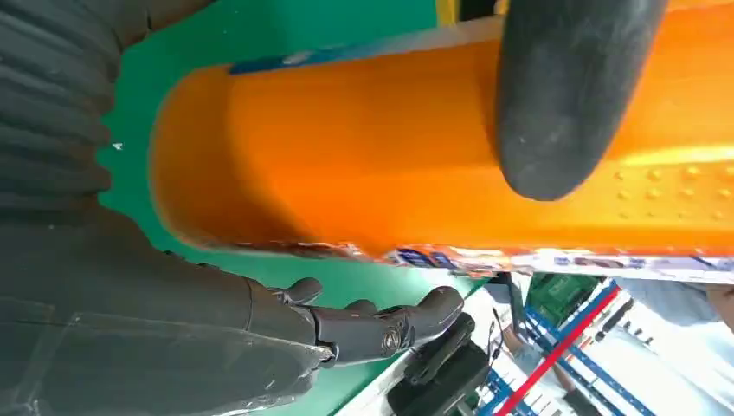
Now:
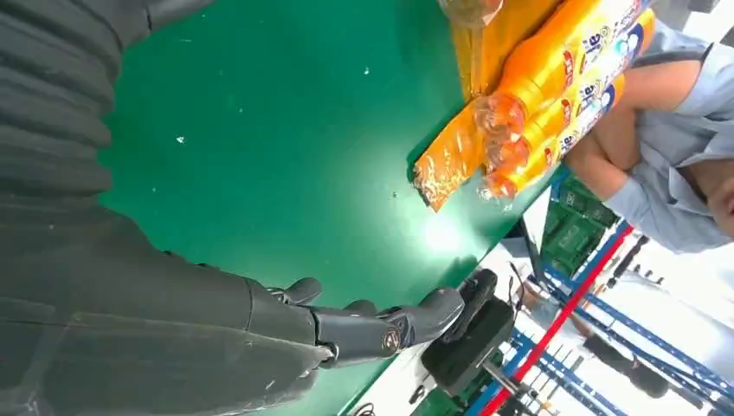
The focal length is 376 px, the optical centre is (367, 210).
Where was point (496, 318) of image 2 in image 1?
[472, 363]
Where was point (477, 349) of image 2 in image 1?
[448, 392]
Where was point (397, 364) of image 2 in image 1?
[362, 398]
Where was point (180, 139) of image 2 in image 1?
[118, 145]
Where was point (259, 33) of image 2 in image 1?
[220, 45]
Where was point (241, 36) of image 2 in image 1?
[199, 46]
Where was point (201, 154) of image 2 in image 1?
[142, 164]
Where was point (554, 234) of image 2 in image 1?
[544, 281]
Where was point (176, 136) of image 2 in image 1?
[113, 142]
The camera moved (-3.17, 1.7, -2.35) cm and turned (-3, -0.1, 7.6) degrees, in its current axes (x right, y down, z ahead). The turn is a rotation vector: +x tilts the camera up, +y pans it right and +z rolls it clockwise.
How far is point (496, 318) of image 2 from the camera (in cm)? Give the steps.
Same point in image 1: (472, 363)
Lens distortion: small
With the camera's turn undone = (472, 363) rotated by (3, 0.1, -7.6) degrees = (488, 326)
Shift in x = 488 - 496 = -8 px, too small to triangulate
Estimated depth: about 91.1 cm
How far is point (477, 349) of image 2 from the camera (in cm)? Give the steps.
Same point in image 1: (448, 392)
Lens distortion: small
With the camera's turn undone = (448, 392) rotated by (3, 0.1, -7.6) degrees = (468, 356)
Shift in x = 468 - 477 = -9 px, too small to triangulate
Estimated depth: about 89.8 cm
